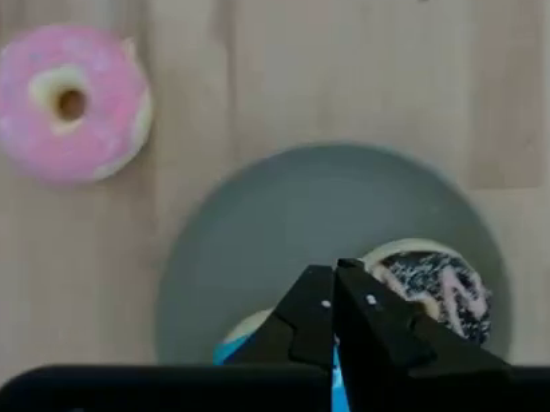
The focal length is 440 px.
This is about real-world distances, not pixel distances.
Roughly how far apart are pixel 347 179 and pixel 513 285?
0.121 meters

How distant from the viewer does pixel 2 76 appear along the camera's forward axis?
0.220 m

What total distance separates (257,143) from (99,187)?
0.306ft

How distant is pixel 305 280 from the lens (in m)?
0.092

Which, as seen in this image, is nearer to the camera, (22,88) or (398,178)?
(22,88)

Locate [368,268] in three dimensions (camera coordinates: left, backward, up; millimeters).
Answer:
(-50, -230, -33)

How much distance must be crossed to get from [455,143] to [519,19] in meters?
0.083

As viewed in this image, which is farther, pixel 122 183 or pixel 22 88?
pixel 122 183

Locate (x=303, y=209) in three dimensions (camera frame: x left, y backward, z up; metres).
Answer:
(-0.016, -0.249, -0.002)

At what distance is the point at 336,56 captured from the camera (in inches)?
9.81

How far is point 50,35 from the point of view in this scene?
0.718 feet

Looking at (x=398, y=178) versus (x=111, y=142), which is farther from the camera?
(x=398, y=178)

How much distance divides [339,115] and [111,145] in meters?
0.125

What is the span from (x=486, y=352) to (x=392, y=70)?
0.714 ft

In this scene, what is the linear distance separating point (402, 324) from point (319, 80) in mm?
201

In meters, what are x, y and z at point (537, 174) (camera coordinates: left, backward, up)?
(-0.159, -0.256, 0.019)

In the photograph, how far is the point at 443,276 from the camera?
0.225 metres

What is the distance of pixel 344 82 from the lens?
0.250 meters

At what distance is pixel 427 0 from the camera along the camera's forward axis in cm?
24.8

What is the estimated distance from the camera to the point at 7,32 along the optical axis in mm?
246

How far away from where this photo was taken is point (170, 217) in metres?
0.252
